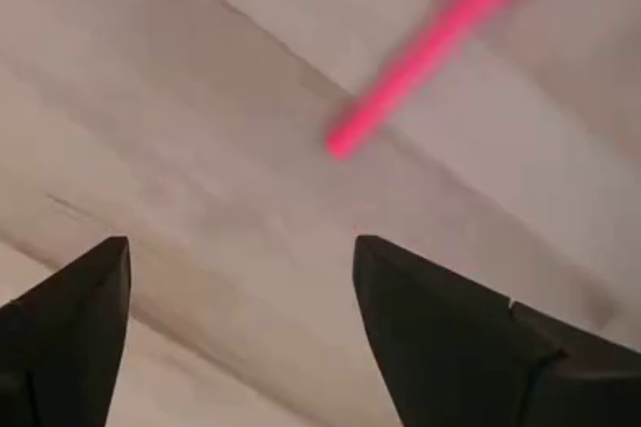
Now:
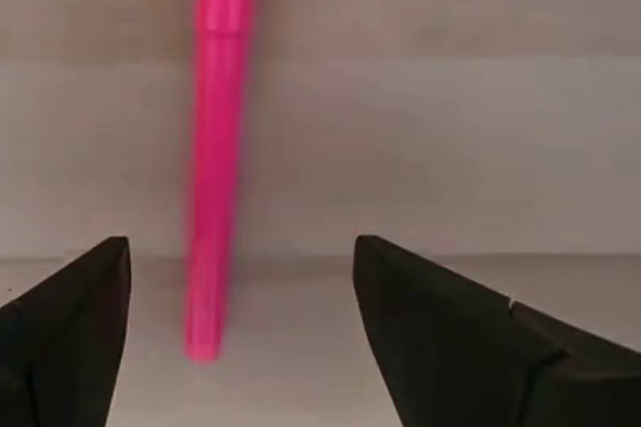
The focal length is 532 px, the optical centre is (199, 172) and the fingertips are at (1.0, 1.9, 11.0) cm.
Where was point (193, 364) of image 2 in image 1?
[329, 157]
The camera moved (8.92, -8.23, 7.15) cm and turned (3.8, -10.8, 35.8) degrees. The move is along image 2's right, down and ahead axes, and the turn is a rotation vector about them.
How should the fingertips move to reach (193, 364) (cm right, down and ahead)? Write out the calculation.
Same point in image 1: (329, 157)
Lens distortion: small
Without the rotation = (329, 157) rotated by (-3.8, 10.8, -35.8) degrees = (409, 81)
Parallax in y = 81 − 364 = -283 px
Pixels from centre = 81 − 172 = -91 px
Depth = (focal length × move down − pixels from centre × move ahead) / parallax = (532 × (-8.23) − (-91) × 7.15) / (-283) = (-4378.36 − (-650.65)) / (-283) = -3727.71 / (-283) = 13.2 cm
Right of the camera = (x − centre x) × depth / focal length = (193 − 199) × 13.2 / 532 = -0.1 cm
Down from the camera = (y − centre y) × depth / focal length = (364 − 172) × 13.2 / 532 = 4.8 cm
From the fingertips = (right, down, depth) − fingertips = (-0.1, 4.8, 13.2) − (1.0, 1.9, 11.0) = (-1.1, 2.9, 2.2) cm
Would closing now pinch that exact spot? no
